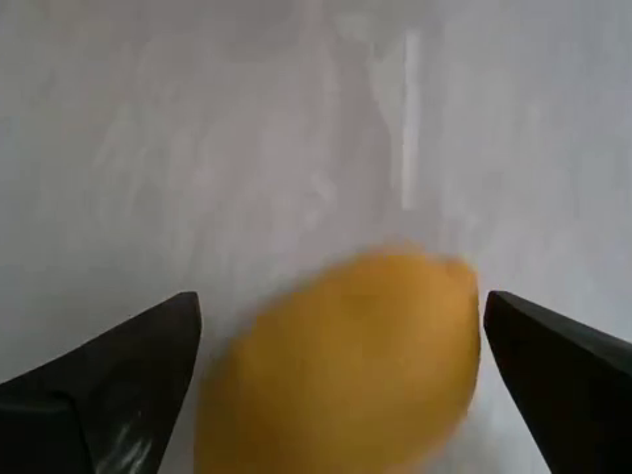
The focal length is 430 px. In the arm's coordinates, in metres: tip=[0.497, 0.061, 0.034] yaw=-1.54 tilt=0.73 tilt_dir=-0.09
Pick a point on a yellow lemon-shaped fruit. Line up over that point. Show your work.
Yellow lemon-shaped fruit: at (337, 356)
Where the gripper would land: (345, 316)
Gap right in the picture: about -0.002 m
Gap up in the picture: about -0.010 m
Picture right, in the arm's axes = (cos(yaw), sin(yaw)) = (cos(-1.54), sin(-1.54)) = (0.031, -1.000)
Picture up, in the arm's axes = (-sin(yaw), cos(yaw)) = (1.000, 0.031)
Move = gap right * picture right + gap up * picture up = -0.002 * (0.031, -1.000) + (-0.010) * (1.000, 0.031) = (-0.010, 0.002) m
New position = tip + move = (0.497, 0.061) + (-0.010, 0.002) = (0.487, 0.063) m
Length of the move = sqrt((-0.010)^2 + 0.002^2) = 0.010 m
Lined up before moving (within 0.02 m)? 0.010 < 0.02, so yes
